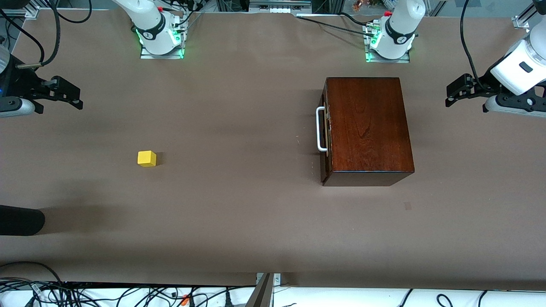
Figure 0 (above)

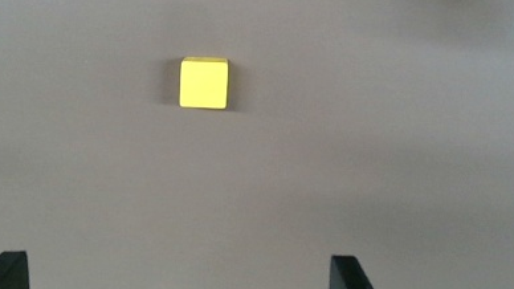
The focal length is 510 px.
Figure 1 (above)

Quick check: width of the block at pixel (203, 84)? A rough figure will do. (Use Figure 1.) Around 5 cm, I'd say.
